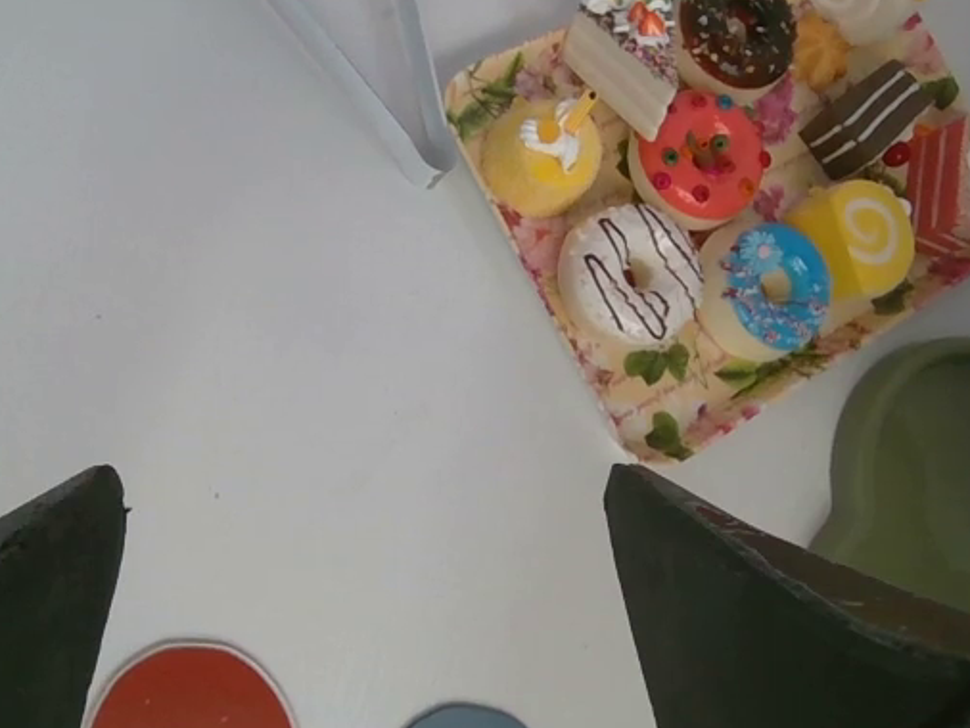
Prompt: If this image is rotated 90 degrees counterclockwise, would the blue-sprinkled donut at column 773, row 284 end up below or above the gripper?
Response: Above

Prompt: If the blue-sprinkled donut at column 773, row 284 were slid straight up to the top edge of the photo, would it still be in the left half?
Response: No

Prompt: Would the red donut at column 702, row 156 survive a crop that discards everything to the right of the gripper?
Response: No

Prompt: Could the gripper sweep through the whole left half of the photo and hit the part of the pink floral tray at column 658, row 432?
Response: No

